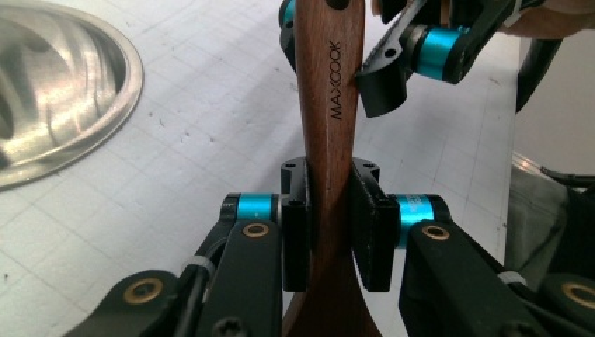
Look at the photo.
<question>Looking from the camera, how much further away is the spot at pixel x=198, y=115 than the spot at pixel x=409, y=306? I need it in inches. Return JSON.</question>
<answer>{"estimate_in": 4.4}</answer>
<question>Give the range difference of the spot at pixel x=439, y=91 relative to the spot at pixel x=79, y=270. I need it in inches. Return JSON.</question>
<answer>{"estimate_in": 5.0}</answer>
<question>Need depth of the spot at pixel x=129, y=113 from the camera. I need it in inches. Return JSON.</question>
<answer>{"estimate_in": 6.8}</answer>
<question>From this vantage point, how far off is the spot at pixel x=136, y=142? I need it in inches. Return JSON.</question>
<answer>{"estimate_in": 6.4}</answer>
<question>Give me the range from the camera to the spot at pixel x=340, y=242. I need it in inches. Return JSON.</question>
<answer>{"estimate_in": 3.6}</answer>
